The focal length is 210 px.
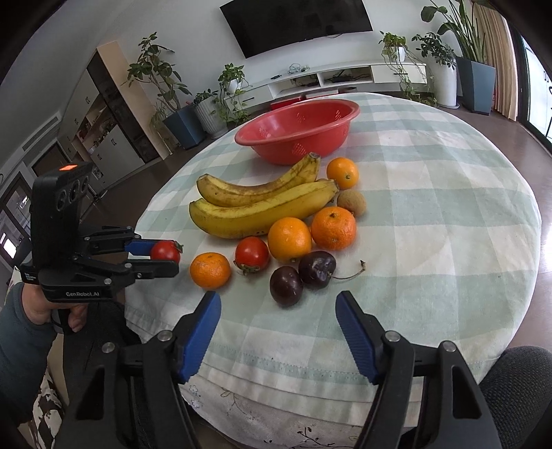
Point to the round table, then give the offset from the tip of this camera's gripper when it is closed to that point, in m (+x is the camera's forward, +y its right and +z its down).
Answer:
[449, 242], offset (0.009, 0.148, -0.034)

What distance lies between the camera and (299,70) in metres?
1.602

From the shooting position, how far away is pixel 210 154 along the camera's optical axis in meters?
0.444

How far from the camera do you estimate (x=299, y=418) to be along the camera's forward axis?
99 mm

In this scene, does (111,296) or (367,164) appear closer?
(111,296)

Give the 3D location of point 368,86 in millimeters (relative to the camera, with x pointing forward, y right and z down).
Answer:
(1598, 936, -1564)

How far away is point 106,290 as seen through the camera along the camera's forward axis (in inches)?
4.77

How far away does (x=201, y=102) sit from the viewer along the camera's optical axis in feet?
6.025

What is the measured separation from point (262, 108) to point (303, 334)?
244.4 centimetres

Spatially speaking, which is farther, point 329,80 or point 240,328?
point 329,80

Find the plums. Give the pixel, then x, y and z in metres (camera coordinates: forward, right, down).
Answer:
(286,286), at (0.149, 0.007, 0.033)

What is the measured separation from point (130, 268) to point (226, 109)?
7.559ft

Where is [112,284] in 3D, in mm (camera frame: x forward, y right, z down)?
(128, -131, 36)

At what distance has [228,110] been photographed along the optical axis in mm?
1918

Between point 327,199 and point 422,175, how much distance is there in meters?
0.130

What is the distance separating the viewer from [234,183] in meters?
0.322

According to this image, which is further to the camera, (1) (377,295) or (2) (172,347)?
(1) (377,295)

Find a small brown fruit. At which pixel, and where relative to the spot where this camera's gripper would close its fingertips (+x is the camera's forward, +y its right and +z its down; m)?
(351,204), offset (0.053, 0.067, -0.069)

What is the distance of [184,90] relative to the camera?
6.041 feet

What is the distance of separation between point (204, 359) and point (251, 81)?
8.248ft
